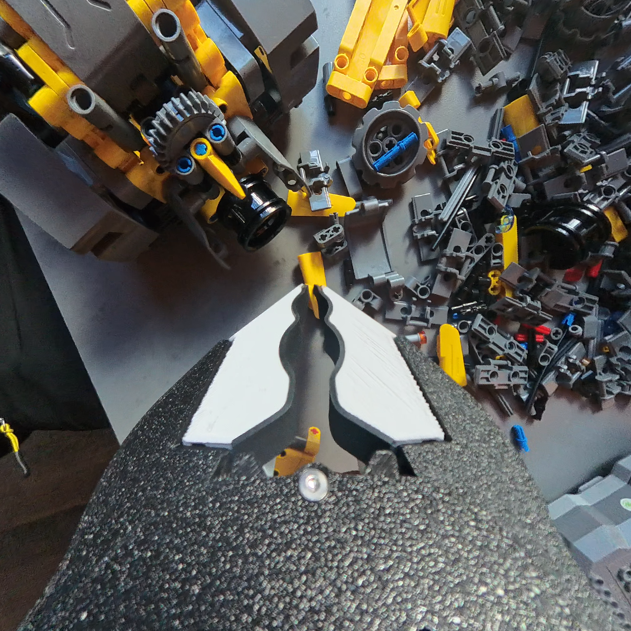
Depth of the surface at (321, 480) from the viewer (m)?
0.053
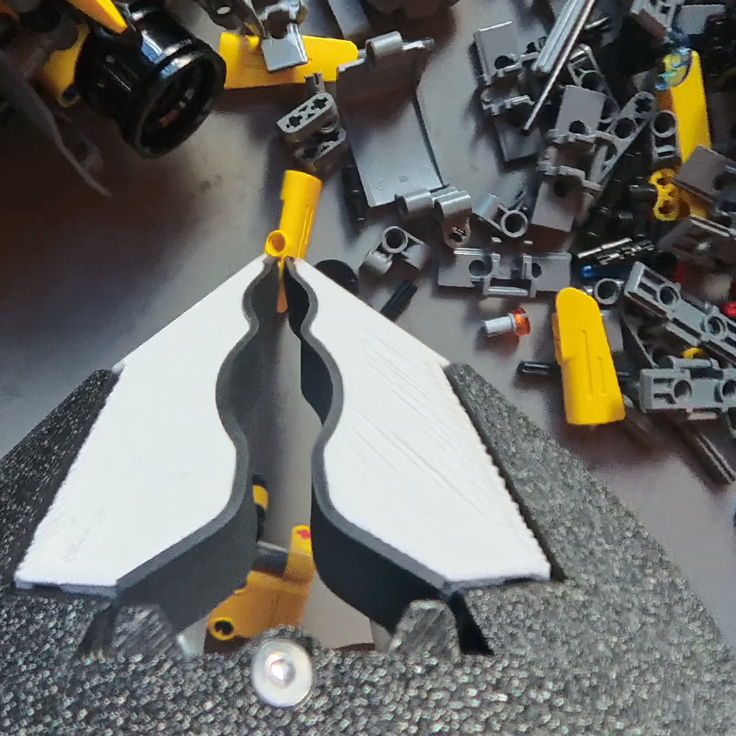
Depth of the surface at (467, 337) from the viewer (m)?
0.169
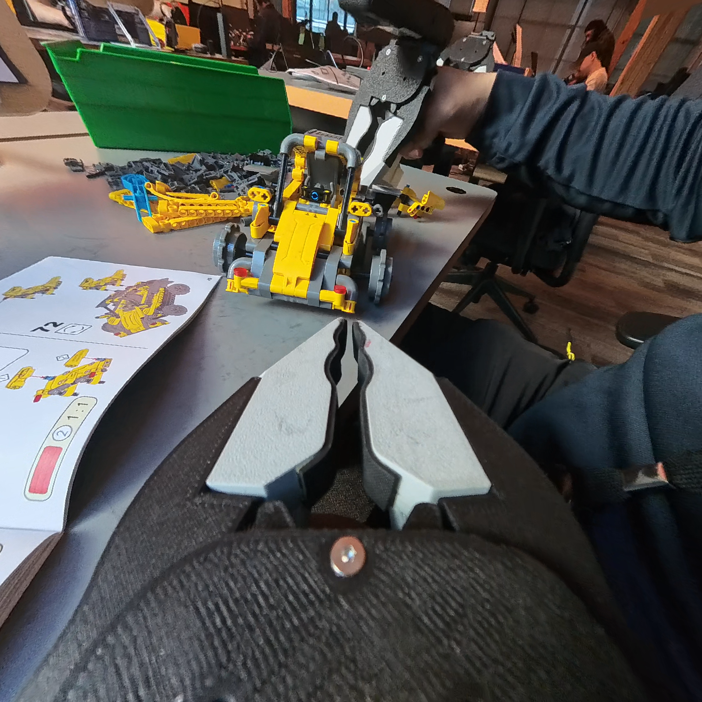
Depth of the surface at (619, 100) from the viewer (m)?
0.313
